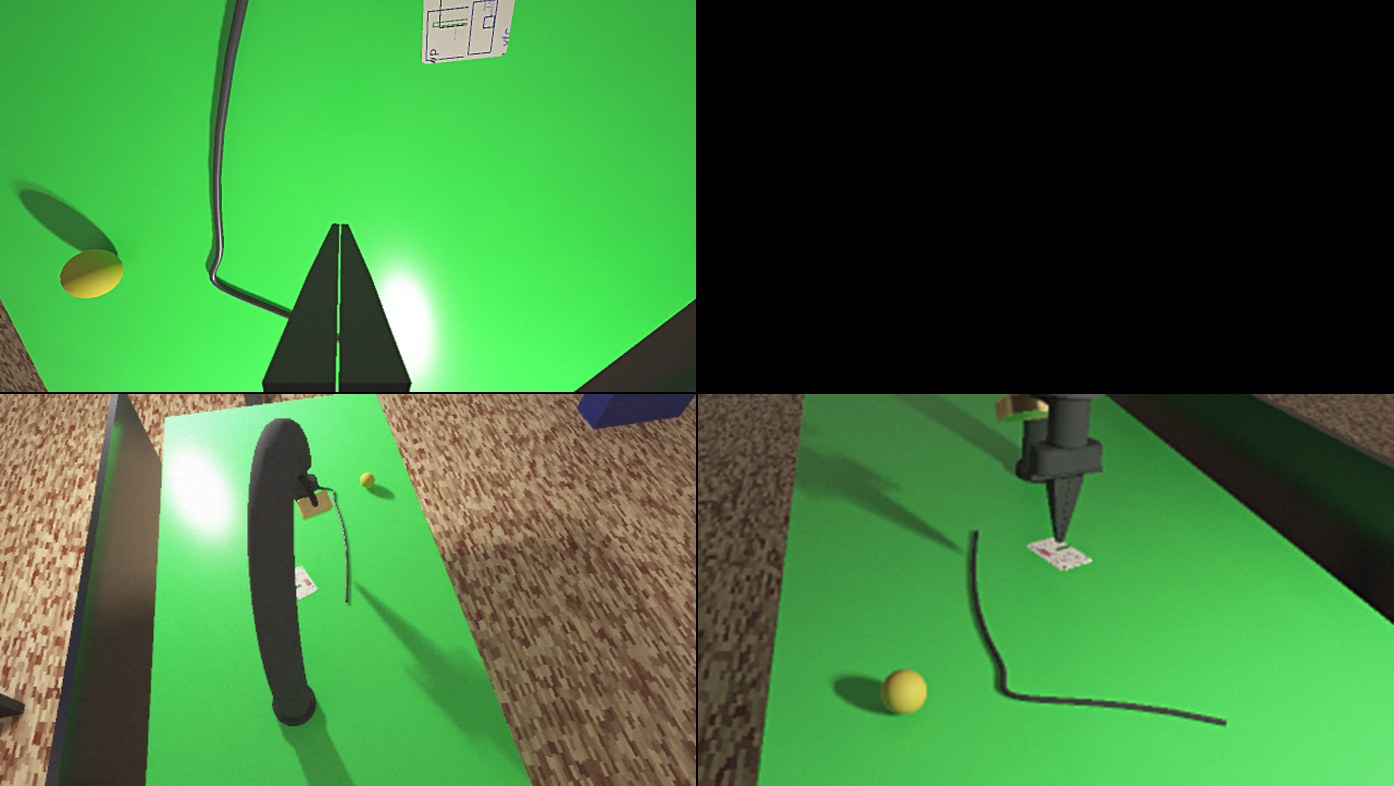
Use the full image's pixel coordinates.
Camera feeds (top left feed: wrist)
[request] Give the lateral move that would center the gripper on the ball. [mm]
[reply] 215 mm to the left
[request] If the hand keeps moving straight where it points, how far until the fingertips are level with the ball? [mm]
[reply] roughly 59 mm
